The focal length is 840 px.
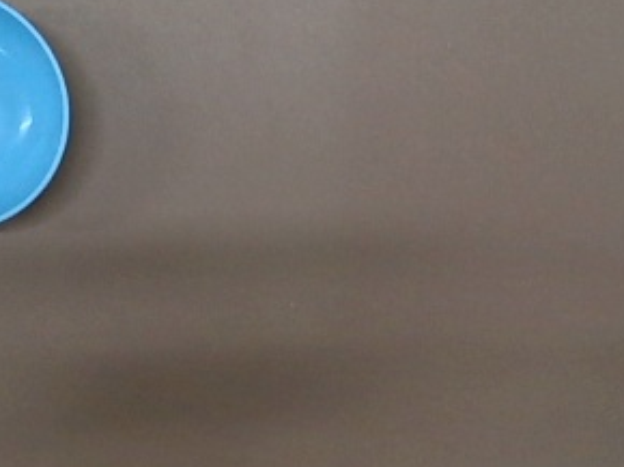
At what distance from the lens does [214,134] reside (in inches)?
20.31

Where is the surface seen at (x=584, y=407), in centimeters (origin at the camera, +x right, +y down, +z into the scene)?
(18.7, 12.0, 58.3)

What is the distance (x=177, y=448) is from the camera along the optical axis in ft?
1.801

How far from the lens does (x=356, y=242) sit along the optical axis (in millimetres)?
540

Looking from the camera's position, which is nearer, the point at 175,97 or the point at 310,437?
the point at 175,97

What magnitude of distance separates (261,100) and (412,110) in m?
0.095

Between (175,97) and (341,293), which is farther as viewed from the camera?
(341,293)

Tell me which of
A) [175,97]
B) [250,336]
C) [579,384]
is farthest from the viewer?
[579,384]

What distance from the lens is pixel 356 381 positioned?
55.7 centimetres

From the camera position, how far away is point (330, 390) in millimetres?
556

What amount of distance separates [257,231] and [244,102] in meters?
0.081

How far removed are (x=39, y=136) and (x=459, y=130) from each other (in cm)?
25.9

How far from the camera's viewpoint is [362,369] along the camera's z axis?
55.6 cm

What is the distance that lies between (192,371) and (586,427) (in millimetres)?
275

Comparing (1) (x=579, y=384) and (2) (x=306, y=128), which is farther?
(1) (x=579, y=384)

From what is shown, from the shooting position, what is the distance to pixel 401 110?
20.83 inches

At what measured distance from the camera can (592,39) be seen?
537mm

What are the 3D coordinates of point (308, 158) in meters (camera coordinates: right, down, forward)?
(-0.003, -0.047, 0.526)

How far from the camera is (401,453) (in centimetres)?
57.1

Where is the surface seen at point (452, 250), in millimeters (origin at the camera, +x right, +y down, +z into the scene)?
(91, 11, 550)

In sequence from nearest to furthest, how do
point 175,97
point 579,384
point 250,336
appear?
1. point 175,97
2. point 250,336
3. point 579,384

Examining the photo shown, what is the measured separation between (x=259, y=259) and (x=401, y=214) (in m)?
0.096

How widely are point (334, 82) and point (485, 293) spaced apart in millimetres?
171
